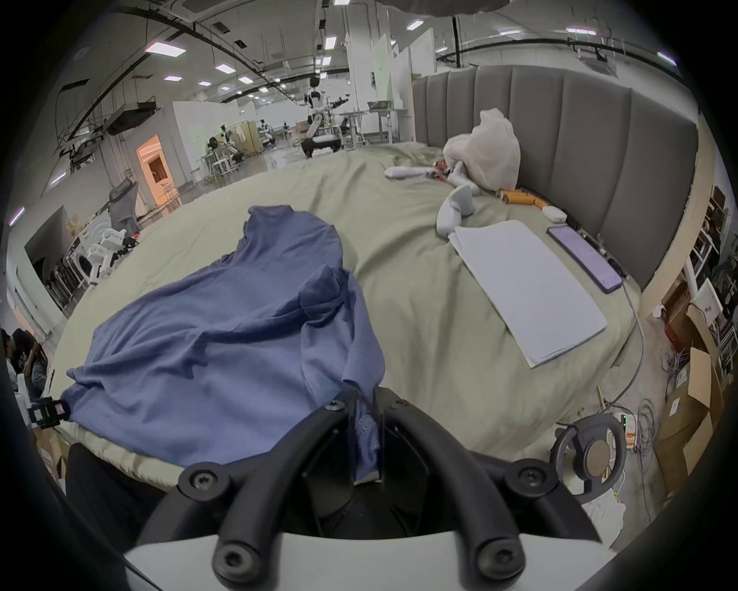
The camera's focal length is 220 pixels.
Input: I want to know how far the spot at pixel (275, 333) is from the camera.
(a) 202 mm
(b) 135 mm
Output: (a) 202 mm
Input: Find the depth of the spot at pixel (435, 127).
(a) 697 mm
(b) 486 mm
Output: (a) 697 mm
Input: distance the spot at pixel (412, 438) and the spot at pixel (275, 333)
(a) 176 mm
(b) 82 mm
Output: (a) 176 mm
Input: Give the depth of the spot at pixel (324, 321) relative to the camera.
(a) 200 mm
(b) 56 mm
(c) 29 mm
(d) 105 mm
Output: (a) 200 mm
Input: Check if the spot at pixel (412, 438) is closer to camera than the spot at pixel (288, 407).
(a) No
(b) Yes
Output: (b) Yes
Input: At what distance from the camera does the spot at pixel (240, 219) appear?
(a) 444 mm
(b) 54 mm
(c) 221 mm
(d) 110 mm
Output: (a) 444 mm
